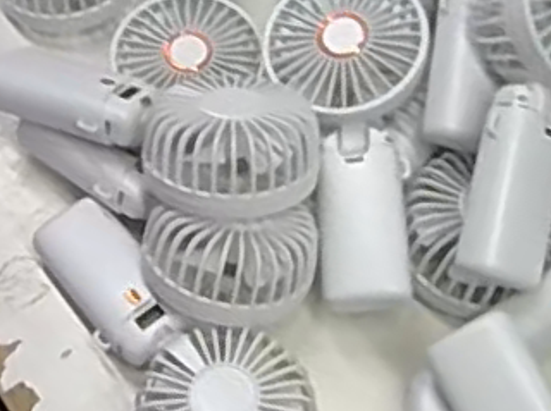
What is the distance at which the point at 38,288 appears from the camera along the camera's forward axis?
1.734ft

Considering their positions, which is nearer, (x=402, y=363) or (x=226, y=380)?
(x=226, y=380)

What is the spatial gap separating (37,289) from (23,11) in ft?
0.584

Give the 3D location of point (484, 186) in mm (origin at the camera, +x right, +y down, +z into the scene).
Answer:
(98, -9, 462)

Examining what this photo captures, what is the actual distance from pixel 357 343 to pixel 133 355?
0.390 feet

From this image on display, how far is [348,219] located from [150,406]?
0.439 feet

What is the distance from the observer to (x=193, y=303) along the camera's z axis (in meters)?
0.469

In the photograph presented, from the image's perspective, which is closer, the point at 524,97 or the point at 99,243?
the point at 524,97

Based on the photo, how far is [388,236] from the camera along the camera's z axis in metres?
0.489

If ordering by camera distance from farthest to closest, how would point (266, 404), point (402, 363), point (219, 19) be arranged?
point (219, 19)
point (402, 363)
point (266, 404)

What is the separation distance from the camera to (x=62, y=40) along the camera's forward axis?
0.608 m

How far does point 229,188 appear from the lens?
0.455 meters

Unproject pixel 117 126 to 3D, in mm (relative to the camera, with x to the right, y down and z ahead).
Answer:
(-80, -40, 494)

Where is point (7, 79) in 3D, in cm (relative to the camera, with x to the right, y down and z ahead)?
(-14.3, -6.7, 51.6)

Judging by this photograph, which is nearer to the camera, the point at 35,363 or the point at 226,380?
the point at 226,380

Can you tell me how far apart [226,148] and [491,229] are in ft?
0.422

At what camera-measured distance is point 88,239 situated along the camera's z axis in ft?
1.694

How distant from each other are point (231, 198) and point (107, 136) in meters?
0.082

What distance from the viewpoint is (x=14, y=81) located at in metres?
0.515

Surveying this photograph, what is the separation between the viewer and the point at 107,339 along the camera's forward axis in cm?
49.4

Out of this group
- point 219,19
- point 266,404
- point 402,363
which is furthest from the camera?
point 219,19

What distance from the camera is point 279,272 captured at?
0.472 m

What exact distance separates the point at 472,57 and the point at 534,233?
0.093m
